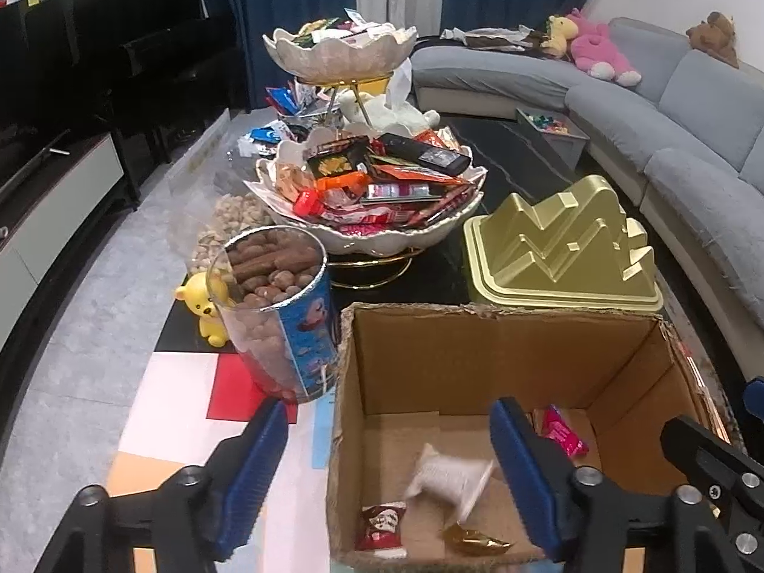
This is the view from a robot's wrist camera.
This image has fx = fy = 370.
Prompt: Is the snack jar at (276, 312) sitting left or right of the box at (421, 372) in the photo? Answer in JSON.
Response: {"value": "left"}

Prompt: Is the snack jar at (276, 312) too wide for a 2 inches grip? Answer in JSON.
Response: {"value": true}

